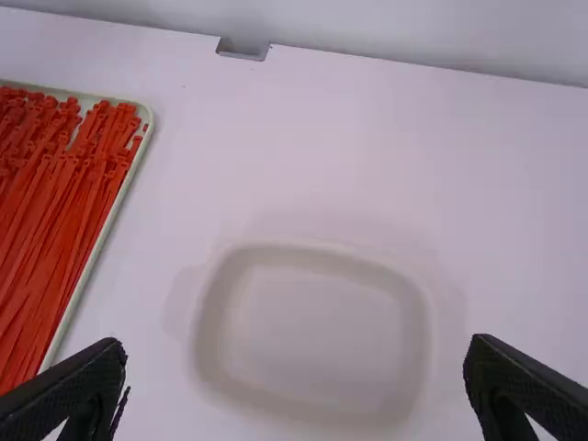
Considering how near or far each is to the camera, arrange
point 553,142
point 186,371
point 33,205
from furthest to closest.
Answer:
point 553,142 → point 33,205 → point 186,371

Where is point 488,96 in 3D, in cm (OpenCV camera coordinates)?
(22.3, -14.9, 41.2)

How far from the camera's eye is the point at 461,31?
402mm

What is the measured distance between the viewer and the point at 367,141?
1.292 ft

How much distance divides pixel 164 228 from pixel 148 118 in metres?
0.137

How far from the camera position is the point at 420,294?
0.290 m

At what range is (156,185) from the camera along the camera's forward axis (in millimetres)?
381

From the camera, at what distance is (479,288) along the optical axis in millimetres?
328

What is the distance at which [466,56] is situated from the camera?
0.429m

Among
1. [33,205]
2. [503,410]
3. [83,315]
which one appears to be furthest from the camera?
[33,205]

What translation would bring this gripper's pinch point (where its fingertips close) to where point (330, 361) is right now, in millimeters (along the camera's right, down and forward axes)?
(29, 81, 211)

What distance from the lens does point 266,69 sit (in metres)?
0.439

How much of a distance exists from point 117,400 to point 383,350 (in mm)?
253

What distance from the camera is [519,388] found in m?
0.073

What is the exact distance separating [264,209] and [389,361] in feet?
0.600

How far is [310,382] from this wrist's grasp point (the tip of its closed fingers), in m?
0.227

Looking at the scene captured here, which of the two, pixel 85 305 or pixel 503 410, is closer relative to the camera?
pixel 503 410

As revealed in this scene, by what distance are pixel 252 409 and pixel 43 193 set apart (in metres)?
0.298

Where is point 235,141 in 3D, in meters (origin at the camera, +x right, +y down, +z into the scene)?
(-0.066, -0.092, 0.399)

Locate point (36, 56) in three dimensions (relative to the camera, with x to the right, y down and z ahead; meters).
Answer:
(-0.331, -0.215, 0.456)

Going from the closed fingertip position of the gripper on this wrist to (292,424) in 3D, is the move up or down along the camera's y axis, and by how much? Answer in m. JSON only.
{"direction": "down", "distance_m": 0.109}

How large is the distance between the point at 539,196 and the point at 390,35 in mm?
247

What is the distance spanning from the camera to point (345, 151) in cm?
39.0

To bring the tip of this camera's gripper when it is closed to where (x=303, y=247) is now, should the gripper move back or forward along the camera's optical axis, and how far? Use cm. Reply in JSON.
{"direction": "forward", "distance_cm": 22.0}

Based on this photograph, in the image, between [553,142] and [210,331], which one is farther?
[553,142]

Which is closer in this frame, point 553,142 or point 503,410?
point 503,410

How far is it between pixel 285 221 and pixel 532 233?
0.241 meters
